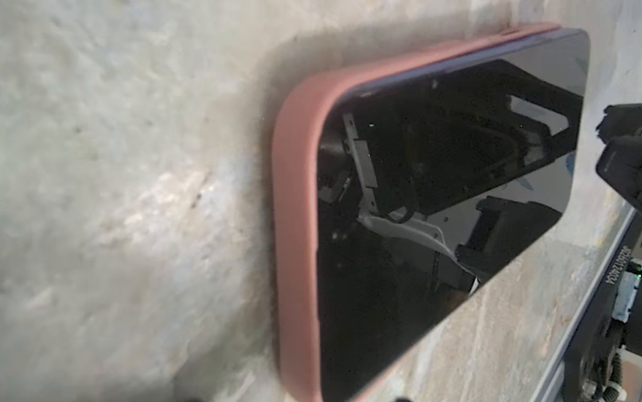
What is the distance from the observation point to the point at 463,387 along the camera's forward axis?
211mm

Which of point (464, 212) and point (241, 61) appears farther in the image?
point (464, 212)

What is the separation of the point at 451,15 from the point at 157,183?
0.099m

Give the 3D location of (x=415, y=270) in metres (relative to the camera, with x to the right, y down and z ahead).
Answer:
(0.023, 0.015, 0.124)

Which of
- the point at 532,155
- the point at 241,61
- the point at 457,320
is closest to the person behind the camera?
the point at 241,61

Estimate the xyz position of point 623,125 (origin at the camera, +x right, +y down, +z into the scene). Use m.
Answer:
(0.124, -0.030, 0.206)

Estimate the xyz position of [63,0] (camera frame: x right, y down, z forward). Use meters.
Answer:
(-0.035, -0.026, 0.063)

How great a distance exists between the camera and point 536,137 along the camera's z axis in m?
0.157

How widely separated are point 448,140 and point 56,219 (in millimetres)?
87

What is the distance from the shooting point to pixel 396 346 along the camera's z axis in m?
0.126

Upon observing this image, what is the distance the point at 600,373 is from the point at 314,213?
35.2 centimetres

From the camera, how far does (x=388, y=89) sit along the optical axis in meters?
0.100

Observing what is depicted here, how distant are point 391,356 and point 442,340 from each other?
0.217 ft

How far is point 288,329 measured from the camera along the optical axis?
0.352ft

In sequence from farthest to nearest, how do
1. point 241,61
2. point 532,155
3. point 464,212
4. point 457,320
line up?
point 457,320 > point 532,155 > point 464,212 > point 241,61

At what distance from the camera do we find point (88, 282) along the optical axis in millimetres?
76

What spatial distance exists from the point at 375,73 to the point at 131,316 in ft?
0.203

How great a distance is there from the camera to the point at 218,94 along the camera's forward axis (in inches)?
3.36

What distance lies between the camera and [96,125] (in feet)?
0.232

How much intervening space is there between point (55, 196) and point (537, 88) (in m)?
0.136

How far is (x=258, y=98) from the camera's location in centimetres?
9.3

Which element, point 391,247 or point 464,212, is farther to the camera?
point 464,212

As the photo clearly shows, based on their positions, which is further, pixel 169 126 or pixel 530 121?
pixel 530 121
